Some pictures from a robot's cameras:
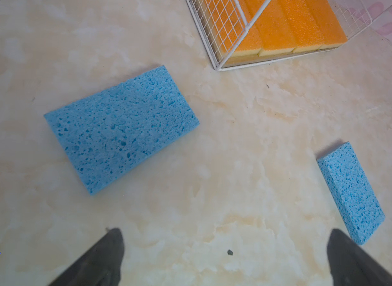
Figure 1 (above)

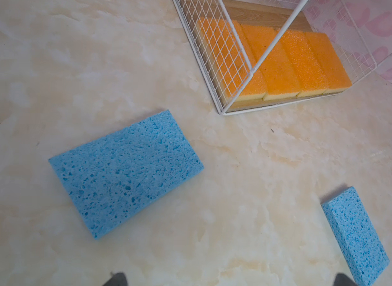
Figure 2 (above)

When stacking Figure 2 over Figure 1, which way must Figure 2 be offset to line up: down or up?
up
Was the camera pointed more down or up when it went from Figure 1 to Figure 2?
up
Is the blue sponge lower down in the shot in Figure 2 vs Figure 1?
yes
